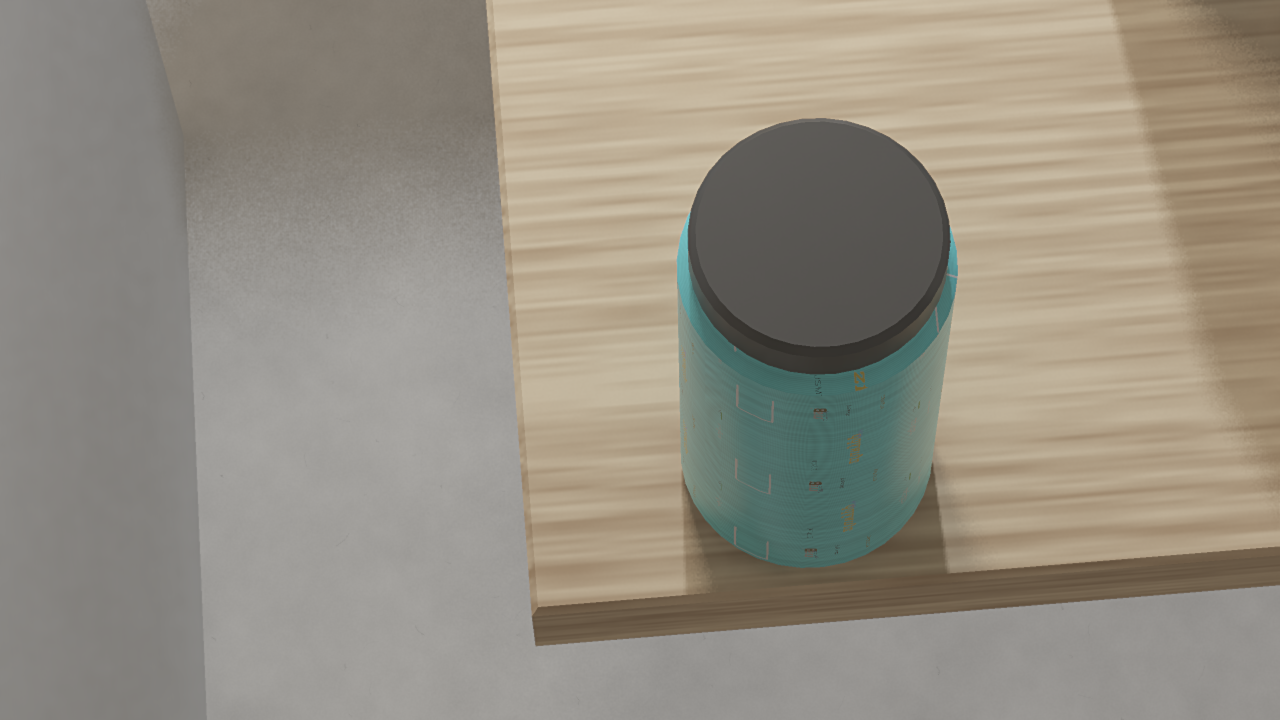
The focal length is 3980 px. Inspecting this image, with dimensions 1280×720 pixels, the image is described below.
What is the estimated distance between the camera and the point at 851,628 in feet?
6.309

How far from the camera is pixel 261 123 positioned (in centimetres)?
203.3

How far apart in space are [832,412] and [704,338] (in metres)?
0.038

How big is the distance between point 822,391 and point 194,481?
98.9 cm

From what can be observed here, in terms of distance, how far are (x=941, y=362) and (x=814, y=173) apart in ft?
0.220

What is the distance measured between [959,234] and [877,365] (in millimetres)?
170

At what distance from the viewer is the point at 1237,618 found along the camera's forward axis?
1922 millimetres

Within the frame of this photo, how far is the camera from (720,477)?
3.516 feet

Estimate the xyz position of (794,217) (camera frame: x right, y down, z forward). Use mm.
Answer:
(38, -35, 989)

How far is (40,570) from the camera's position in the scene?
4.522 ft

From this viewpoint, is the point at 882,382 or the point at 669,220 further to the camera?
the point at 669,220

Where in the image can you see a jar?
(813, 340)

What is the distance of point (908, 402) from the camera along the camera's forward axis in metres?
1.020

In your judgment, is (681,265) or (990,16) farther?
(990,16)

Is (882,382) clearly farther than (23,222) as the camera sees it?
No

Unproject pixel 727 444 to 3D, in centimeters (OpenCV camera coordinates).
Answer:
(2.3, 2.2, 104.5)

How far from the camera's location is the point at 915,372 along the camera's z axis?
1.004 meters

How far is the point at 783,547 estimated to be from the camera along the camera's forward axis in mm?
1096
